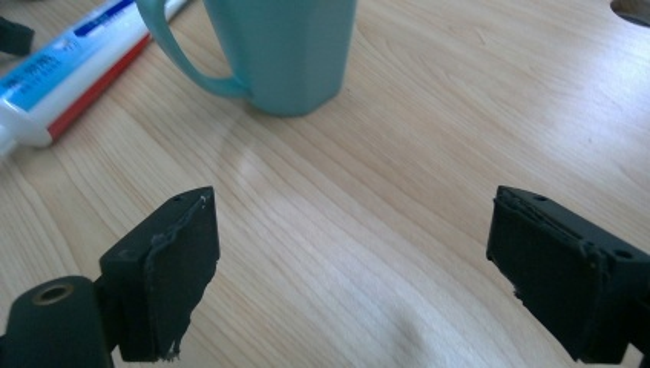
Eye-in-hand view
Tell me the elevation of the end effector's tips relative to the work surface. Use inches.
The drop is 2.3 inches.
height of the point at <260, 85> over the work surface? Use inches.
Its height is 1.0 inches.
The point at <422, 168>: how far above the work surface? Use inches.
It's 0.0 inches up.
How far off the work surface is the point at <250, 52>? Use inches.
It's 2.0 inches up.
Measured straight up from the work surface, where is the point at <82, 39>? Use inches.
It's 1.2 inches up.
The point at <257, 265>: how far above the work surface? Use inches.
Its height is 0.0 inches.
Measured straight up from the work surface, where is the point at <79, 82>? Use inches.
It's 0.8 inches up.
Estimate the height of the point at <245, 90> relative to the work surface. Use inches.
Its height is 0.8 inches.
